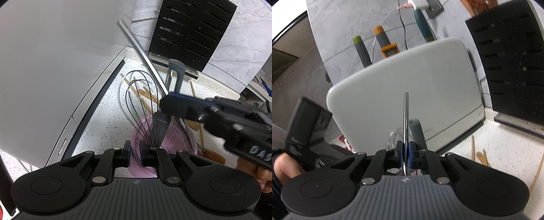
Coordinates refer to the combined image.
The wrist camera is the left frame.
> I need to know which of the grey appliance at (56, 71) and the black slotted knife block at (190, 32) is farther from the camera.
black slotted knife block
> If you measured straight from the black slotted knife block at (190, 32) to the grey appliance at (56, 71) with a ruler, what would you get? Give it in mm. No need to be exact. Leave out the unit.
286
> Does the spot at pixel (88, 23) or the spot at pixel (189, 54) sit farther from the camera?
spot at pixel (189, 54)
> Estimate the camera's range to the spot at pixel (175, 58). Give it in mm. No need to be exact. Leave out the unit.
304
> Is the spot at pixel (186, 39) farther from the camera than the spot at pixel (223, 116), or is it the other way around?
spot at pixel (186, 39)
